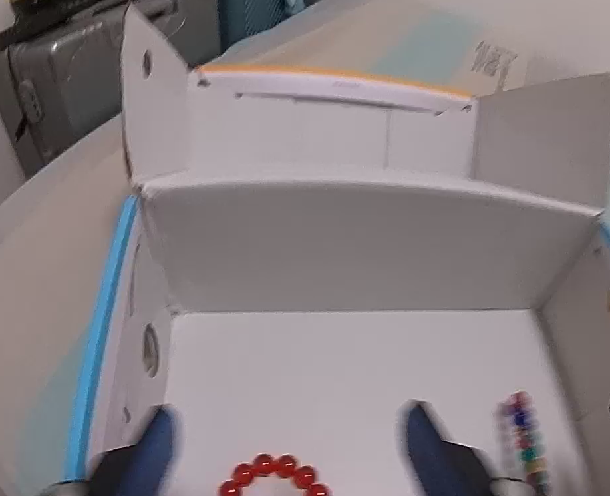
the surface at (332,214) range from camera: 25 centimetres
depth at the surface at (65,92): 54 centimetres
the surface at (501,68) depth: 82 centimetres
the surface at (10,255)–the surface at (332,214) distance: 32 centimetres
